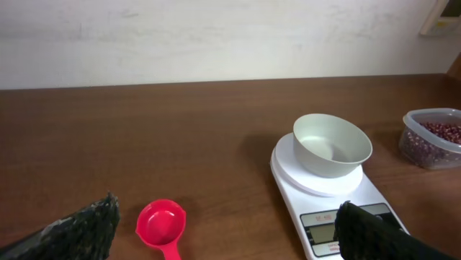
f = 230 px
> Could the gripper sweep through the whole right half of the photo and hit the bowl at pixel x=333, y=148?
yes
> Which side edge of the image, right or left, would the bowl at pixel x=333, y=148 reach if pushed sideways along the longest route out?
left
